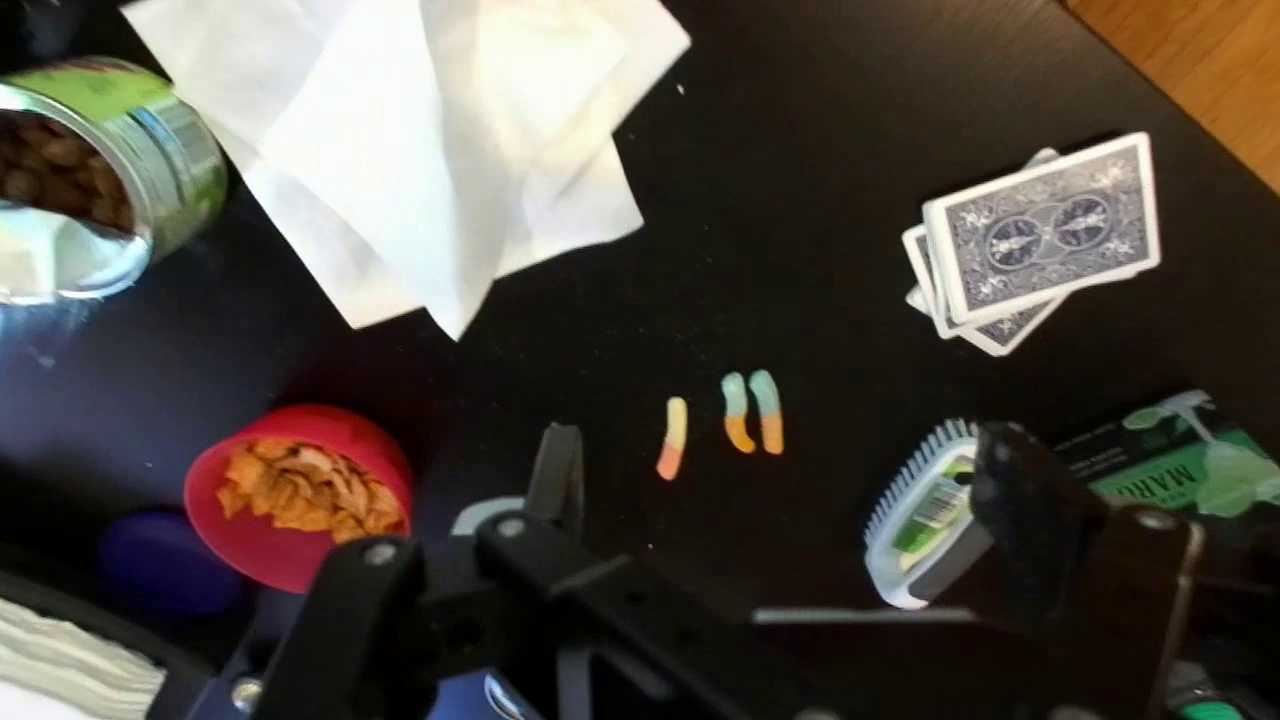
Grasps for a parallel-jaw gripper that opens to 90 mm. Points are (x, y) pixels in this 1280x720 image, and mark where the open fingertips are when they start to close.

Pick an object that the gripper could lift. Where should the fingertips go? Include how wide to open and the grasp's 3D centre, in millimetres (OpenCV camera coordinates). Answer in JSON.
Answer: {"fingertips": [[1018, 154], [1039, 321]], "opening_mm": 90, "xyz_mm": [181, -58, 346]}

